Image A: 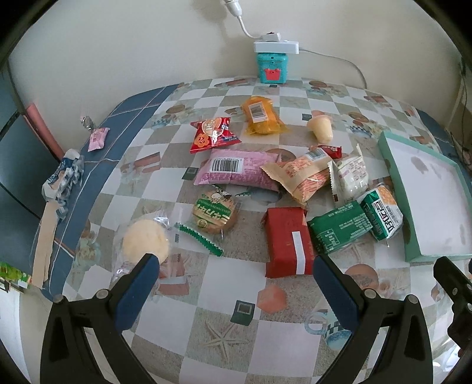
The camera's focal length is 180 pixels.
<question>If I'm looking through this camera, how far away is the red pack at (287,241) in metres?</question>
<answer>0.165 m.</answer>
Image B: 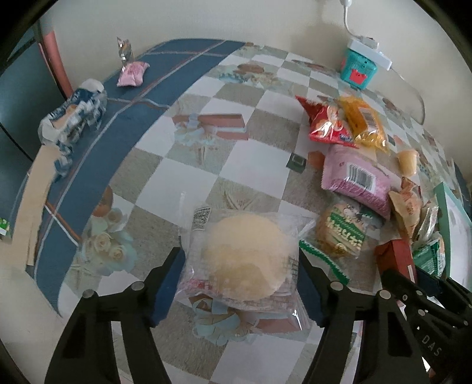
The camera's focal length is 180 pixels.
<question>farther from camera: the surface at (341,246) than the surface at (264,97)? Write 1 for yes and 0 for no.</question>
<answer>0</answer>
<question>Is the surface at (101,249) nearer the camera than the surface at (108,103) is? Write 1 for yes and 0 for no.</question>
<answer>1</answer>
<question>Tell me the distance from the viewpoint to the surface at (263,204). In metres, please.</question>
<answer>0.169 m.</answer>
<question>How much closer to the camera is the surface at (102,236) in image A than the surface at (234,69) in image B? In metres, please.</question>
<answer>0.050 m.</answer>
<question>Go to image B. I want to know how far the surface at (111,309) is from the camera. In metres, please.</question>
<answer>0.054 m.</answer>
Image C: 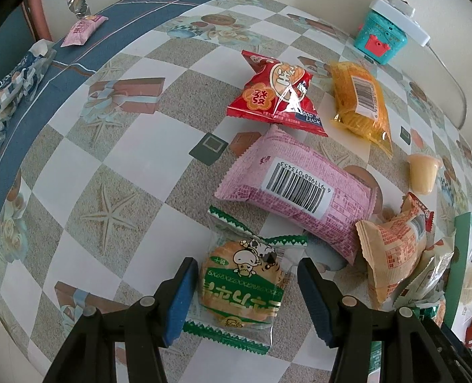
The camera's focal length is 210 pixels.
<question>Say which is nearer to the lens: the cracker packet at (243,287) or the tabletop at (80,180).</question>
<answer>The cracker packet.</answer>
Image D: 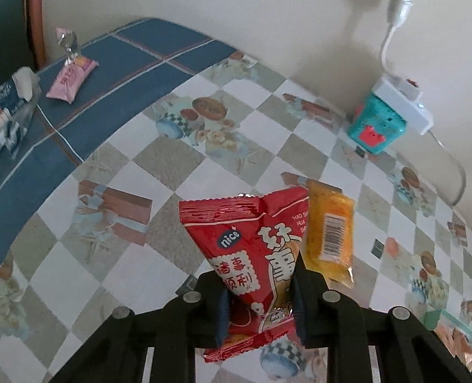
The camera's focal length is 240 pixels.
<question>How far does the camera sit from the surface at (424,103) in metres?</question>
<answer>0.295 m.</answer>
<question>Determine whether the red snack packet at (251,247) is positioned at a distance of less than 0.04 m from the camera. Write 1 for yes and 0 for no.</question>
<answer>0</answer>
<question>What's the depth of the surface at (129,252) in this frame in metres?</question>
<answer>0.202 m.</answer>
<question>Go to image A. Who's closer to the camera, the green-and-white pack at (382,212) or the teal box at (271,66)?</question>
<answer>The green-and-white pack.</answer>
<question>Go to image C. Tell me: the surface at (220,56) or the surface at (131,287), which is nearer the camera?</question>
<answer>The surface at (131,287).</answer>
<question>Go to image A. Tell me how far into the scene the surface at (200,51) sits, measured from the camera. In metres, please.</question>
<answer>0.400 m.</answer>
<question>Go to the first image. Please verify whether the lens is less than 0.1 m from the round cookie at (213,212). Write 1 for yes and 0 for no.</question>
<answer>0</answer>
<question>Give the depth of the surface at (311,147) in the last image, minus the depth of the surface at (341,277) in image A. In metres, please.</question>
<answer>0.252 m.</answer>
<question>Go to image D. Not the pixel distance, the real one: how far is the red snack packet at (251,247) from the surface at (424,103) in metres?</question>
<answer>0.428 m.</answer>
